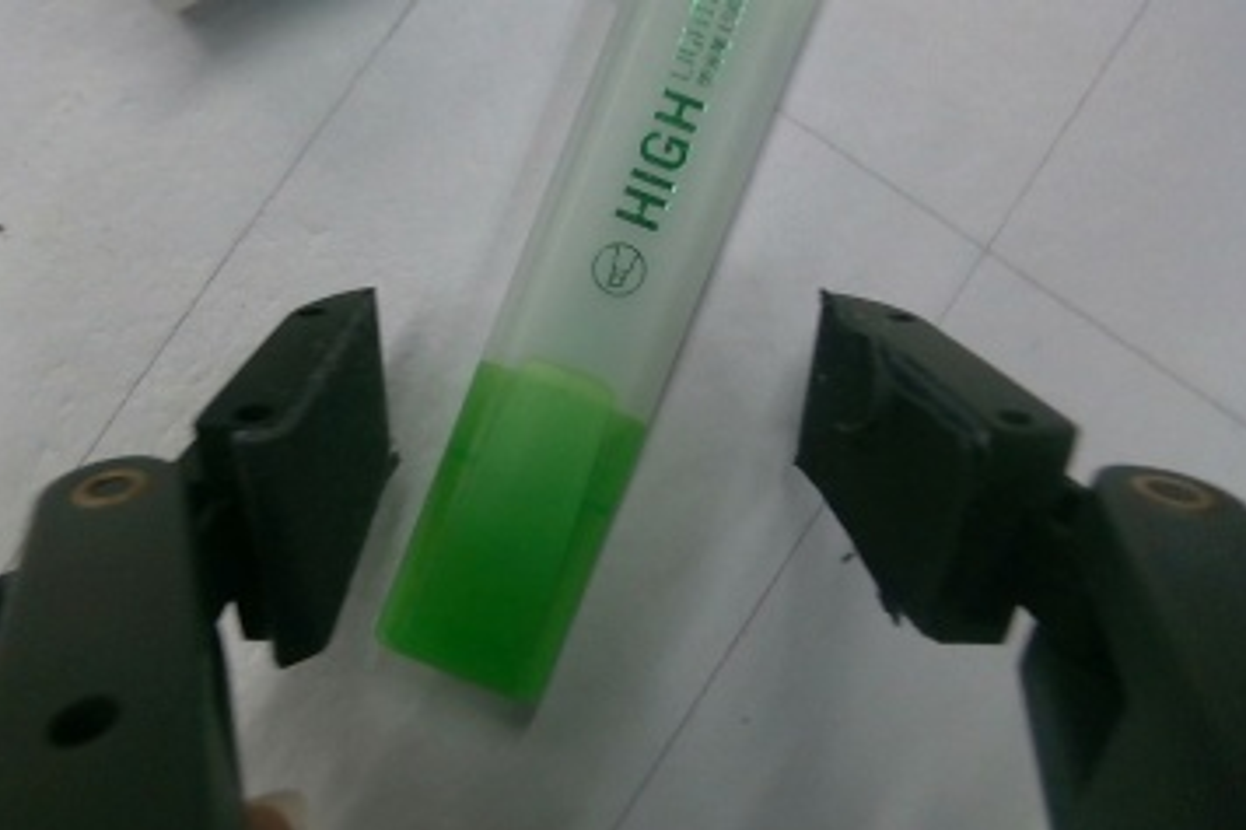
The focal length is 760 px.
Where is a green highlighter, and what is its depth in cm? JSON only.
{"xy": [677, 113], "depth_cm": 9.9}
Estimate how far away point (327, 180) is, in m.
0.11
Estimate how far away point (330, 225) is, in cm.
11.2
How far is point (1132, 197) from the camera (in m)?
0.11
